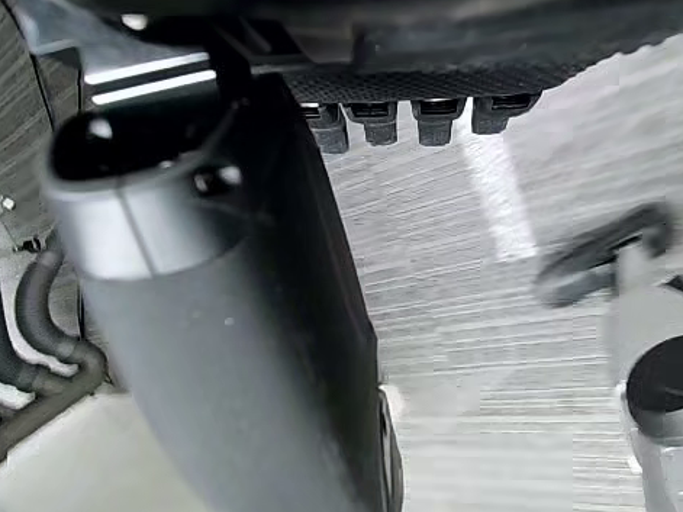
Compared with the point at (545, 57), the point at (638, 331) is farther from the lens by 0.30 metres.
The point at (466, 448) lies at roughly 0.86 metres from the camera.
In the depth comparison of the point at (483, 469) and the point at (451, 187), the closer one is the point at (451, 187).
